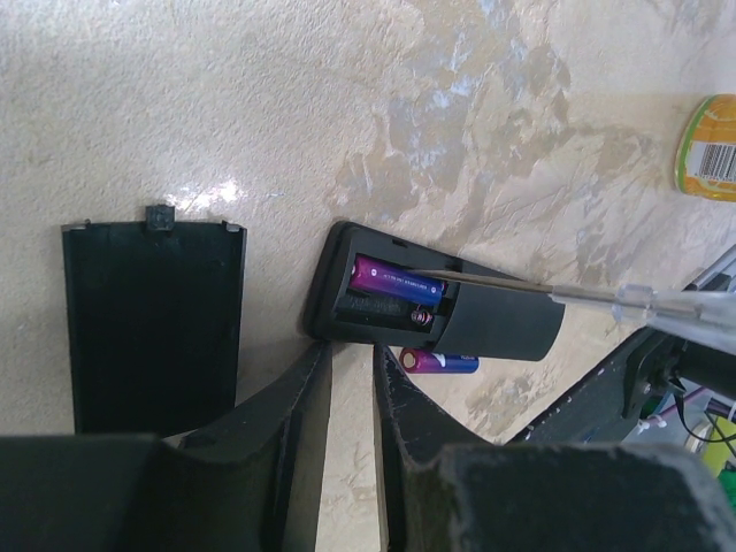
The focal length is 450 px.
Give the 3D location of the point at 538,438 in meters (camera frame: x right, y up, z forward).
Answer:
(0.110, -0.107, 0.300)

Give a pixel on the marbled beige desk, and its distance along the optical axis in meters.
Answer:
[230,115], 0.107 meters

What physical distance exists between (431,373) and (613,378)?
0.242 metres

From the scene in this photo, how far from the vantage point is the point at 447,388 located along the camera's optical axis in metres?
0.210

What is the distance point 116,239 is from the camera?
95 millimetres

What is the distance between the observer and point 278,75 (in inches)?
4.35

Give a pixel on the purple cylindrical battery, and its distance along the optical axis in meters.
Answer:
(385,280), 0.143 meters

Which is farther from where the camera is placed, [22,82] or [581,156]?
[581,156]

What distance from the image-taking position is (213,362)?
0.119 meters

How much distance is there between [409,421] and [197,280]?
0.205 feet

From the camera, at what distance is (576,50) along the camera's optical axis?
184mm

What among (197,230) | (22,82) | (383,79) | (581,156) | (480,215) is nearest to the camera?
(22,82)

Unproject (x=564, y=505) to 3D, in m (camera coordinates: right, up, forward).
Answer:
(0.013, -0.015, 0.030)

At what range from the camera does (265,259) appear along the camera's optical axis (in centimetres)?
12.6

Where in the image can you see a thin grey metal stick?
[495,282]

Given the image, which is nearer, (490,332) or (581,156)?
(490,332)

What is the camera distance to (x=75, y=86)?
8.6 cm

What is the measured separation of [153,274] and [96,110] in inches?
1.41

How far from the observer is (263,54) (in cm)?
10.7

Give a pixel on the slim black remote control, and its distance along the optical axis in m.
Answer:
[495, 322], 0.192 m

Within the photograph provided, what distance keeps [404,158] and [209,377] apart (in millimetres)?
89
